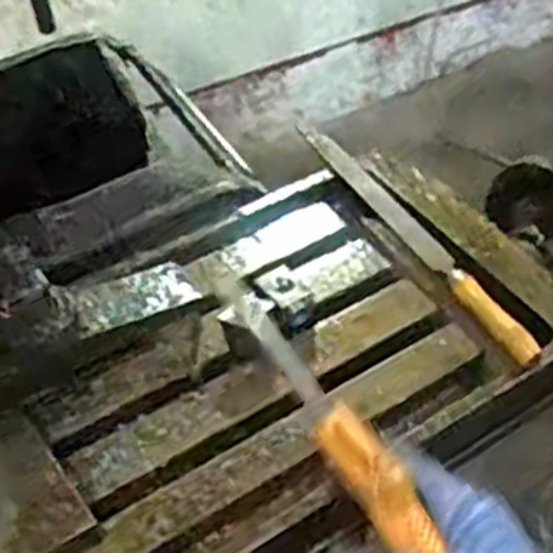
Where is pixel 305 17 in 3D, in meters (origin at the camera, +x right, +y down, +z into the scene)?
(0.064, -0.547, 2.043)

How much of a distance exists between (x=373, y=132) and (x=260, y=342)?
5.809 ft

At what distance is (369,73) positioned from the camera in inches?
86.42

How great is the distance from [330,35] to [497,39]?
49.1 centimetres

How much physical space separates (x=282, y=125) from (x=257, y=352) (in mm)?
1637

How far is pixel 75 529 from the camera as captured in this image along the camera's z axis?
1.631 feet

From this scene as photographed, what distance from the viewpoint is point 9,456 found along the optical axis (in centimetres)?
54.1

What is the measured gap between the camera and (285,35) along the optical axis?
204.9cm

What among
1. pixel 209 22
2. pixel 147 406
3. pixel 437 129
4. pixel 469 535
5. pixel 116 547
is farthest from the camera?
pixel 437 129

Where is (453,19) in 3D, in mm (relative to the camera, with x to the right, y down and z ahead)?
(414, -598, 2204)

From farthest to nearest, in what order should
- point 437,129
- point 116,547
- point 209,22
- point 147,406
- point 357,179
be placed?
point 437,129, point 209,22, point 357,179, point 147,406, point 116,547

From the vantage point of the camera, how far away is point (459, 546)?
16.84 inches

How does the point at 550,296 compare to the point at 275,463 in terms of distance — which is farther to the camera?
the point at 550,296

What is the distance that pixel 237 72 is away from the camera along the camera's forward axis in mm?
2045

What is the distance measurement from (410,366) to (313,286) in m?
0.08

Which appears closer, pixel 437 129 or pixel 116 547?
pixel 116 547

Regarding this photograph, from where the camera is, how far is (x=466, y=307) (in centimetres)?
61.6

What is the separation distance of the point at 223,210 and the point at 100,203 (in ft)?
0.28

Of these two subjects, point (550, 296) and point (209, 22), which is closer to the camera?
point (550, 296)

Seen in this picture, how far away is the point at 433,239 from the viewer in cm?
66.2

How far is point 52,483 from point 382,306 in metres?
0.23

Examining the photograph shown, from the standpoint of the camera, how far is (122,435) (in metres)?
0.56

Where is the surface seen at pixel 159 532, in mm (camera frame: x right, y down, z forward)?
(-63, 140, 520)
